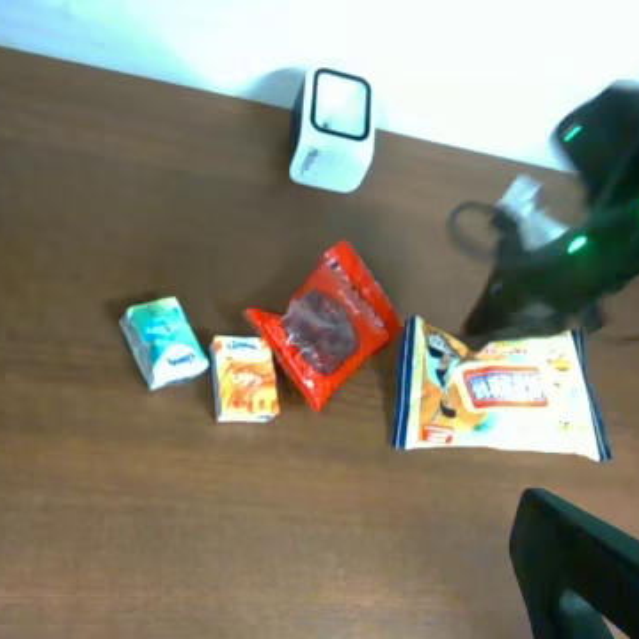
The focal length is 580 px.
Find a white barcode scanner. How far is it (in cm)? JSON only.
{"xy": [332, 123], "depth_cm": 65.3}
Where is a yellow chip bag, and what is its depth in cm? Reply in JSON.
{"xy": [503, 396], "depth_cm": 52.3}
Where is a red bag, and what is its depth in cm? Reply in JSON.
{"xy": [336, 325], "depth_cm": 55.8}
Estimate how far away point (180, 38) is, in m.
0.677
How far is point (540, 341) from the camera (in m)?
0.540
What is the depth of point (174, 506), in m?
0.459
